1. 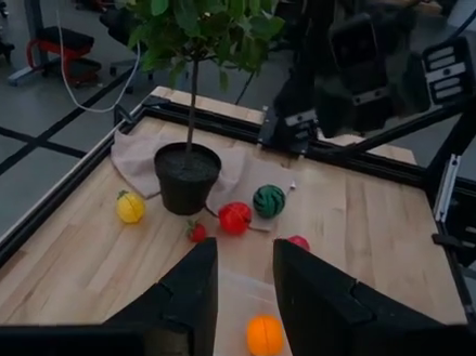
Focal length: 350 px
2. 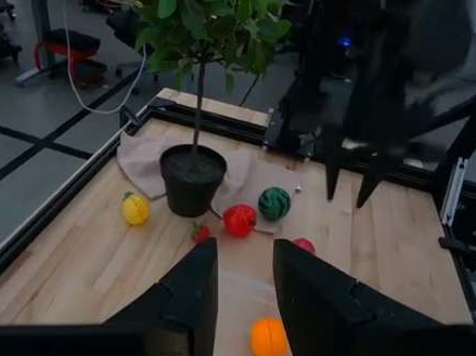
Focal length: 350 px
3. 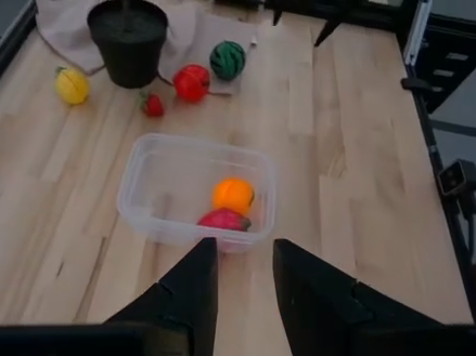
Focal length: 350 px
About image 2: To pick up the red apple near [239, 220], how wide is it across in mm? approximately 55mm
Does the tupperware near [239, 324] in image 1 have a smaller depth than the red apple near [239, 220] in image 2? yes
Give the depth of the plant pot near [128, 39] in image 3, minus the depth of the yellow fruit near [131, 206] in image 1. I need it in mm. -86mm
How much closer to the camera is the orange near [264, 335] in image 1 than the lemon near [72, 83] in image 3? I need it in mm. 78mm
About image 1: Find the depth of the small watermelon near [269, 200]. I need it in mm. approximately 650mm
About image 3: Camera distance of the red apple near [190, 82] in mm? approximately 552mm
